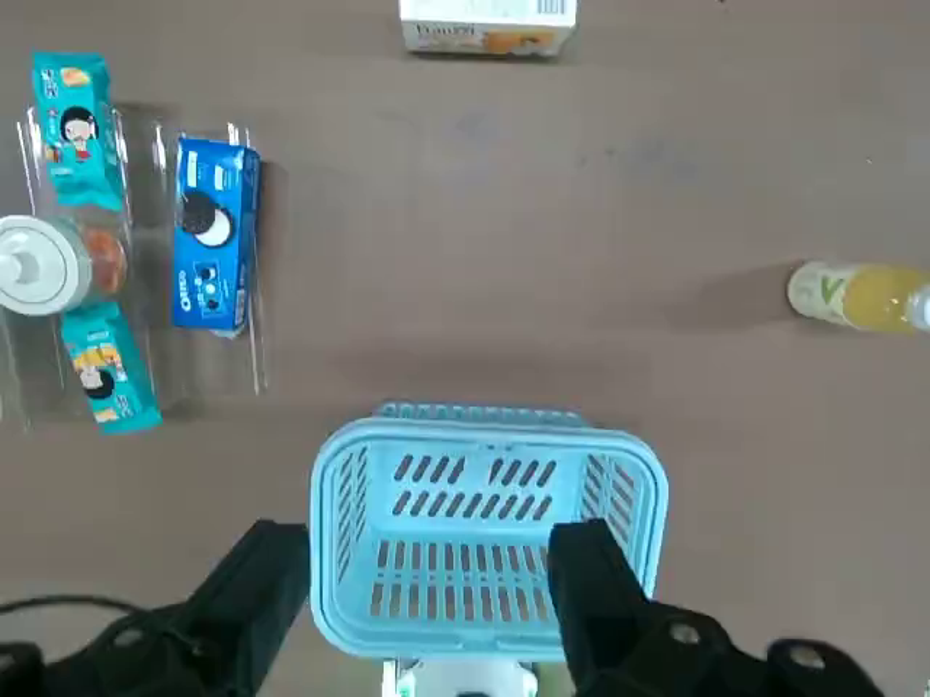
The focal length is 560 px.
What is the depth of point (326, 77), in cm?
58.2
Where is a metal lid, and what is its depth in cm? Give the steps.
Position in the image: (42, 267)
Edge pixels: (47, 219), (47, 315)
Span in pixels = 315 - 219 = 96 px
Real span ≈ 7.7 cm
Distance from the camera = focal length · real span / span in pixels = 560 · 7.7 / 96 = 44.9 cm
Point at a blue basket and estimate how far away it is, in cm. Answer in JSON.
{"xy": [487, 540], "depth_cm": 70.1}
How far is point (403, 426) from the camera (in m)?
0.484
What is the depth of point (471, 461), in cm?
68.4
